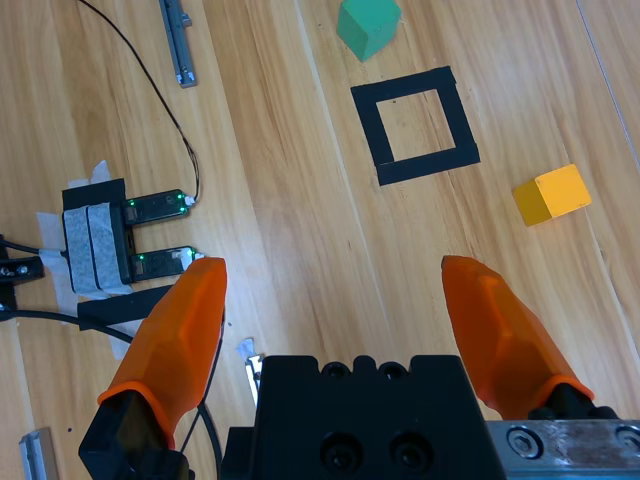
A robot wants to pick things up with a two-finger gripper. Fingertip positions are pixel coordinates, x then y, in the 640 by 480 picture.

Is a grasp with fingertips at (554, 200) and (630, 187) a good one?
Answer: No

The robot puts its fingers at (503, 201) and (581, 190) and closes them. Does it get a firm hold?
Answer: Yes

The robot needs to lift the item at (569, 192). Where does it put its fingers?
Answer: [[534, 156], [569, 234]]

